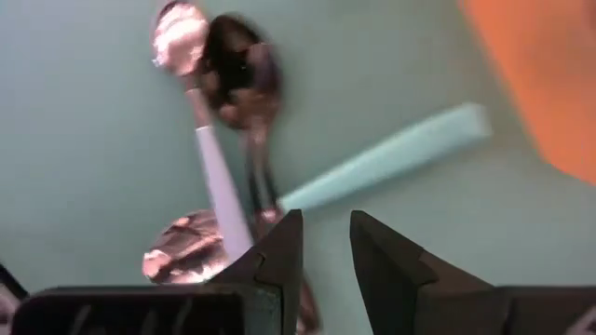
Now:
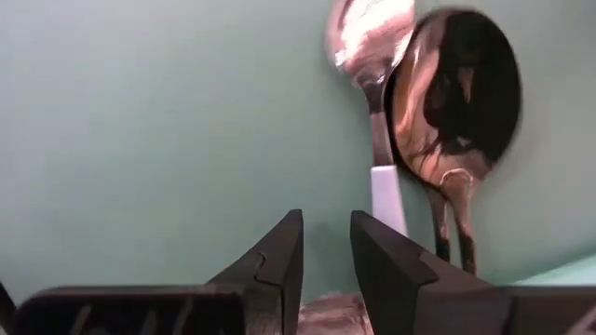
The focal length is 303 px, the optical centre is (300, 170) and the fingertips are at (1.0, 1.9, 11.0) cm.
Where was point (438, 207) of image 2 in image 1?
[248, 150]
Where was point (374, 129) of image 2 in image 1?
[195, 103]
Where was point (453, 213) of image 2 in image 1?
[258, 155]
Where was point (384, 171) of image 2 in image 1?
[205, 130]
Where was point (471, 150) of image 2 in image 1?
[258, 95]
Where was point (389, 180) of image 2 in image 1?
[211, 139]
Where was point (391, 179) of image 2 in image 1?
[212, 137]
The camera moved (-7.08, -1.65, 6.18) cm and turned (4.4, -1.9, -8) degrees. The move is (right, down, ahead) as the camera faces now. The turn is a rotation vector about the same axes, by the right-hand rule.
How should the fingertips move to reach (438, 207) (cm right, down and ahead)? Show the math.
In image 1: (248, 150)
Lens distortion: small
Without the rotation = (248, 150) rotated by (-4.4, 1.9, 8) degrees = (260, 167)
Disparity in x = 260 − 438 = -178 px
Pixels from centre = 260 − 300 = -40 px
Depth = (focal length × move right − pixels from centre × move ahead) / disparity = (303 × (-7.08) − (-40) × 6.18) / (-178) = (-2145.24 − (-247.2)) / (-178) = -1898.04 / (-178) = 10.7 cm
Right of the camera = (x − centre x) × depth / focal length = (438 − 300) × 10.7 / 303 = 4.9 cm
Down from the camera = (y − centre y) × depth / focal length = (207 − 170) × 10.7 / 303 = 1.3 cm
Offset = (right, down, depth) − fingertips = (4.9, 1.3, 10.7) − (1.0, 1.9, 11.0) = (3.9, -0.6, -0.3) cm
Would closing now pinch that exact spot? maybe
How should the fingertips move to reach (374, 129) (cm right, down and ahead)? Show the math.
In image 1: (195, 103)
Lens distortion: small
Without the rotation = (195, 103) rotated by (-4.4, 1.9, 8) degrees = (216, 115)
Disparity in x = 216 − 374 = -158 px
Pixels from centre = 216 − 300 = -84 px
Depth = (focal length × move right − pixels from centre × move ahead) / disparity = (303 × (-7.08) − (-84) × 6.18) / (-158) = (-2145.24 − (-519.12)) / (-158) = -1626.12 / (-158) = 10.3 cm
Right of the camera = (x − centre x) × depth / focal length = (374 − 300) × 10.3 / 303 = 2.5 cm
Down from the camera = (y − centre y) × depth / focal length = (129 − 170) × 10.3 / 303 = -1.4 cm
Offset = (right, down, depth) − fingertips = (2.5, -1.4, 10.3) − (1.0, 1.9, 11.0) = (1.5, -3.3, -0.7) cm
Would closing now pinch that exact spot? no
